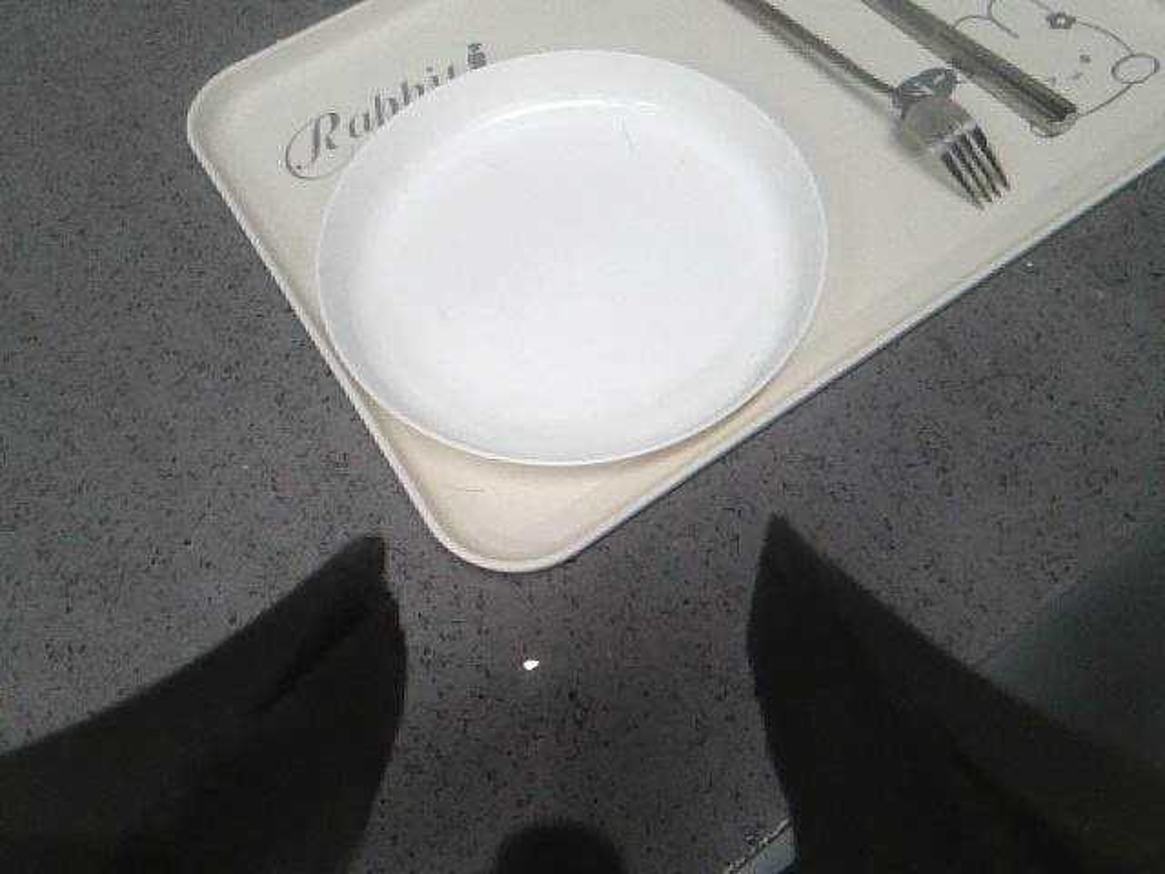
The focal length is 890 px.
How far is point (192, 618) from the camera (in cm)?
28.5
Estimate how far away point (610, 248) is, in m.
0.337
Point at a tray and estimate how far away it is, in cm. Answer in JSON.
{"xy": [277, 126], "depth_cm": 38.2}
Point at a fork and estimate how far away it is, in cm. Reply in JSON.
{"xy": [932, 119], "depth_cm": 34.4}
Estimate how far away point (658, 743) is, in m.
0.257
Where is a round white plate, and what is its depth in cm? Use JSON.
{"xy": [572, 250], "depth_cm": 33.8}
